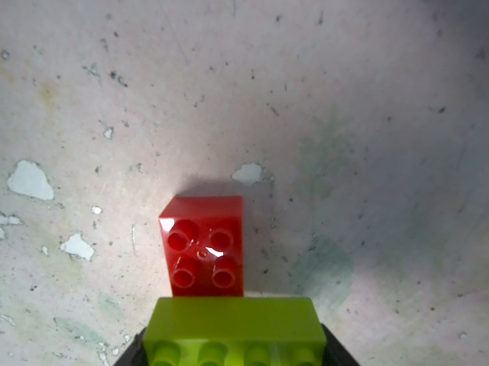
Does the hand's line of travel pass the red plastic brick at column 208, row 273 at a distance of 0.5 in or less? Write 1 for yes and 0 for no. 0
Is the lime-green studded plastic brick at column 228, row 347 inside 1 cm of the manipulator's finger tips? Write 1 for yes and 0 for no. 0
